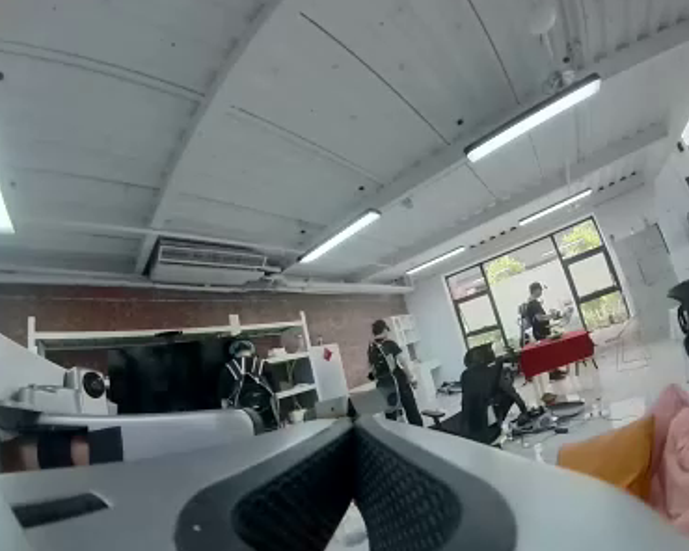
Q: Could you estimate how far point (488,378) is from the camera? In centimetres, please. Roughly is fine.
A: 194 centimetres
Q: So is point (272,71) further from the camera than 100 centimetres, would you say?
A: yes
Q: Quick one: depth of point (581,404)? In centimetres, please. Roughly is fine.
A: 228 centimetres
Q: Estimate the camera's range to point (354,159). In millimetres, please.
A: 2472 millimetres
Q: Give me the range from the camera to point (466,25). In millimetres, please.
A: 1322 millimetres
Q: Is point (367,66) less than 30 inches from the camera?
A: no
